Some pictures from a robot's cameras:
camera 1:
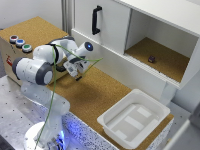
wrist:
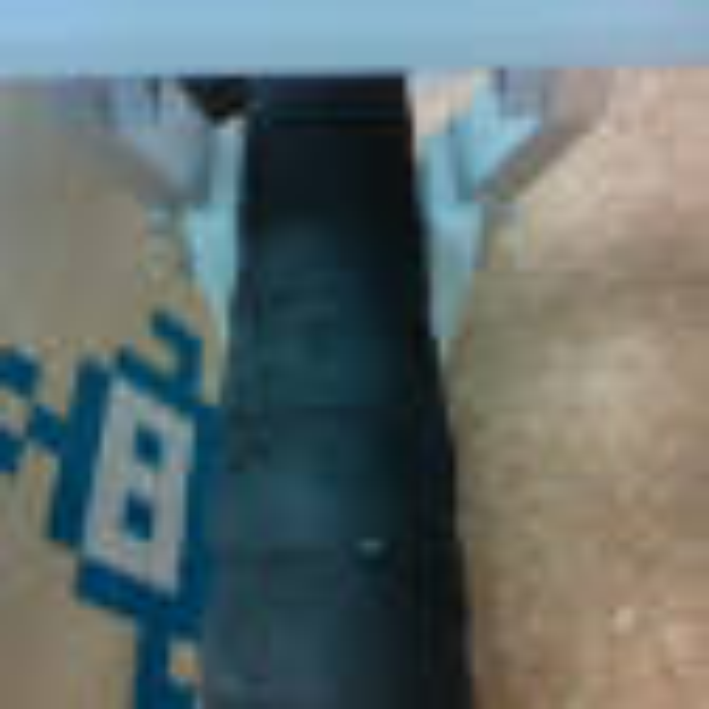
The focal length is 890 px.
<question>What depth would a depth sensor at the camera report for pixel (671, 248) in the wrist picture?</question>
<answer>About 27.3 centimetres</answer>
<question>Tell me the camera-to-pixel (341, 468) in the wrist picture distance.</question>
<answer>About 12.2 centimetres</answer>
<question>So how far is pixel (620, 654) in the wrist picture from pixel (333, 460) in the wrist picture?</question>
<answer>About 13.1 centimetres</answer>
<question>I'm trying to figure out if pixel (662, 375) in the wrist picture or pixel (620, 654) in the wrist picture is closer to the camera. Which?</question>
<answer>Pixel (620, 654) in the wrist picture</answer>
